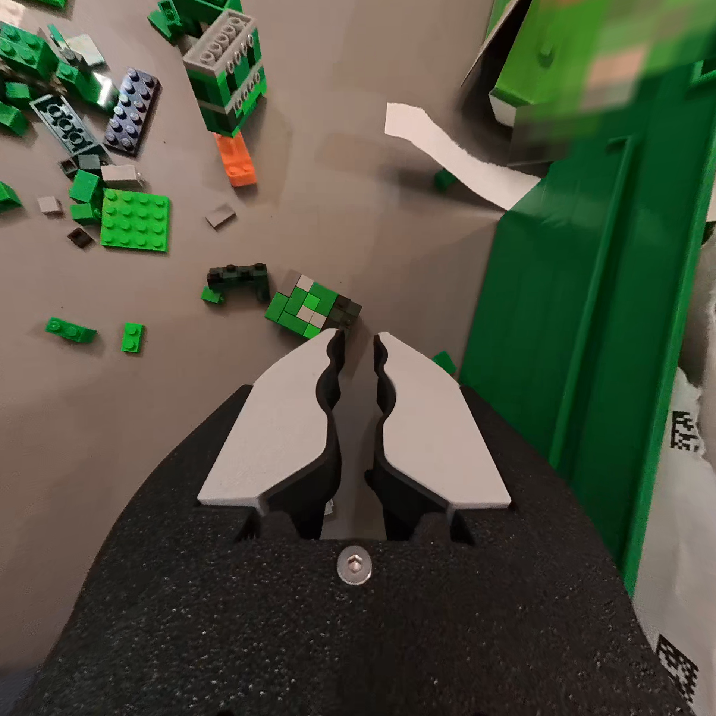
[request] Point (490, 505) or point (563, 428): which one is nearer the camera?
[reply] Point (490, 505)
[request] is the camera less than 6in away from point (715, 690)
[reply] Yes
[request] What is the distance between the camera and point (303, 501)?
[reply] 2.7in
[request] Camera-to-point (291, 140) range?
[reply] 7.6in
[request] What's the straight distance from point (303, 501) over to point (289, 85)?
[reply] 9.6in
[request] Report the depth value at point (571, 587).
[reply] 2.0in
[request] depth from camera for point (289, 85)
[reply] 7.6in
